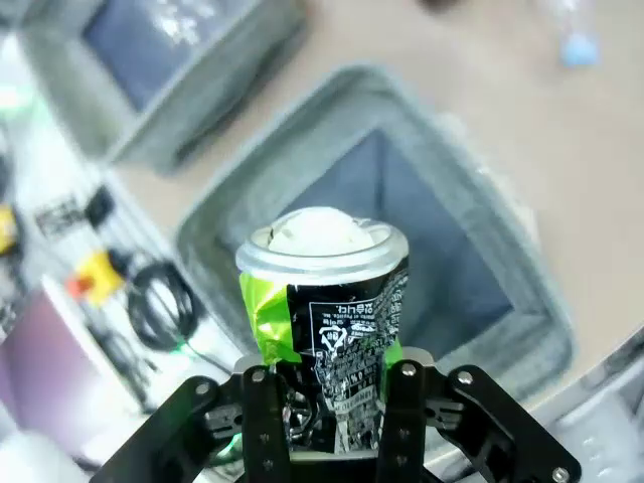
Quick check: how far is pixel (364, 115) from the can located at (328, 302) in mm?
225
If you stretched a string from pixel (490, 271) straight to pixel (146, 112), how long would it be in mm?
308
Estimate how far from the lens pixel (182, 117) is. Use mm.
262
Which lies at the greater depth: pixel (557, 276) or the can located at (328, 302)?
pixel (557, 276)
Which one's nearer, pixel (490, 271) or pixel (146, 112)?
pixel (146, 112)
Judging from the image, how far is pixel (557, 276) from pixel (484, 16) in mm?
246
